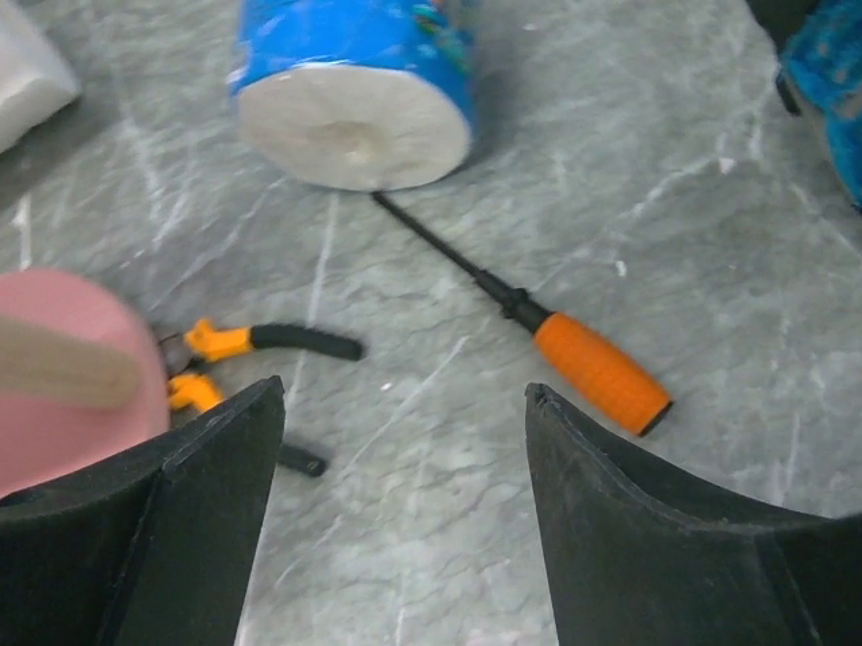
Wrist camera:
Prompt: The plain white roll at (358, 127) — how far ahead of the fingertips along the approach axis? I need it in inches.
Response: 6.0

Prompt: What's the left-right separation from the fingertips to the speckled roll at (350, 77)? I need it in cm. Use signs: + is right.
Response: -2.3

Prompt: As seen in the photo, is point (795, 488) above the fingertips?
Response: No.

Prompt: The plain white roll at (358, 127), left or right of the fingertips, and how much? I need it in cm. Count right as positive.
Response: -2.3

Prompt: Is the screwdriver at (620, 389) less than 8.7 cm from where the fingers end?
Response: No.

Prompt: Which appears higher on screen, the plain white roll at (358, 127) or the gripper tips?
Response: The plain white roll at (358, 127).

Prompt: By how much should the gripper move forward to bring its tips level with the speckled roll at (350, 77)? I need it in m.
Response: 0.138

